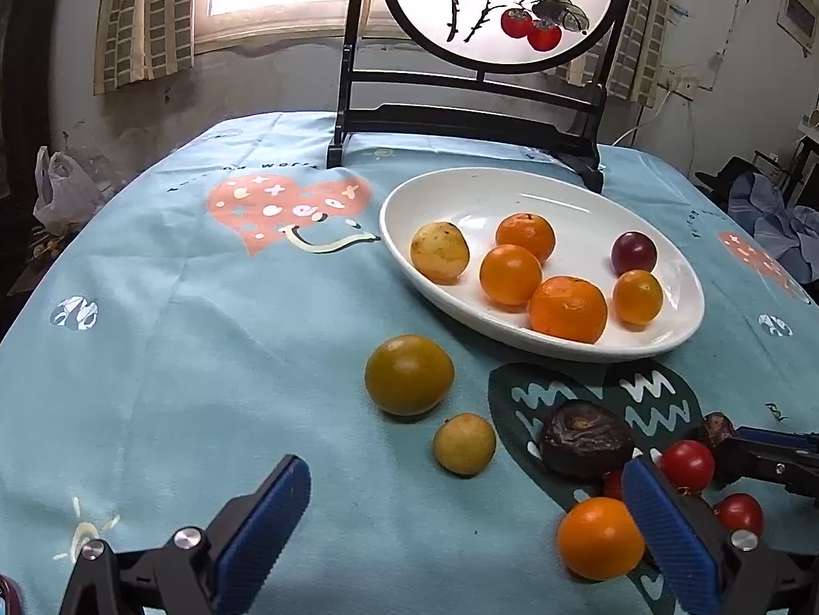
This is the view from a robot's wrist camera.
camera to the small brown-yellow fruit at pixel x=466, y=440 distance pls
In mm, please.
161 mm.
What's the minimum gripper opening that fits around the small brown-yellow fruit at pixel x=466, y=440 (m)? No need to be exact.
0.03 m or so.
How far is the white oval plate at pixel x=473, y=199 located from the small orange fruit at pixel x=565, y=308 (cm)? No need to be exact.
About 19 cm apart.
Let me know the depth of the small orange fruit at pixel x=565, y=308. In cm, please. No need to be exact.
It's about 20 cm away.
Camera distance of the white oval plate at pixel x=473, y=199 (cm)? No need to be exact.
Looks like 35 cm.
